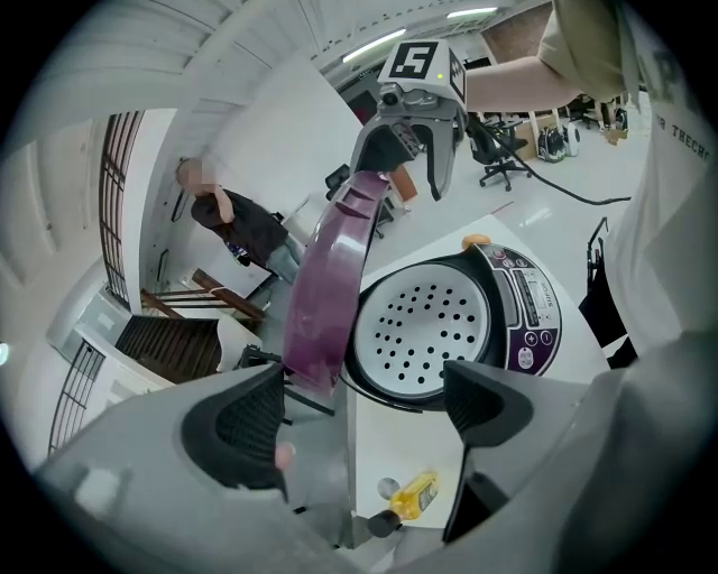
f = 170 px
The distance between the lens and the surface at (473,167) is 2.0 metres.
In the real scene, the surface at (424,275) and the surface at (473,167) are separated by 2.9 metres, point to point.
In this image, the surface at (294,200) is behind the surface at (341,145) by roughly 0.5 metres.
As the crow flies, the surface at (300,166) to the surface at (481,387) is 2.9 metres.
